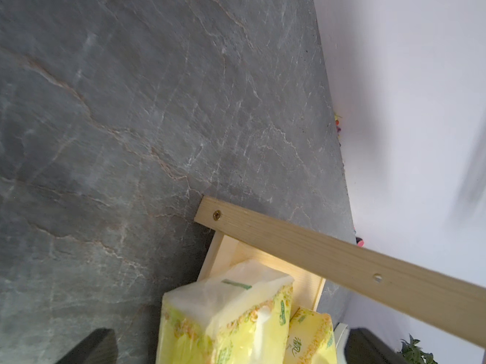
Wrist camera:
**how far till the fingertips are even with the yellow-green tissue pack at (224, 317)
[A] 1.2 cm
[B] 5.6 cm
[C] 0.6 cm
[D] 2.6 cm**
D

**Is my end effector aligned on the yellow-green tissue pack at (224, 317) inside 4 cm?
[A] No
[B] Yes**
B

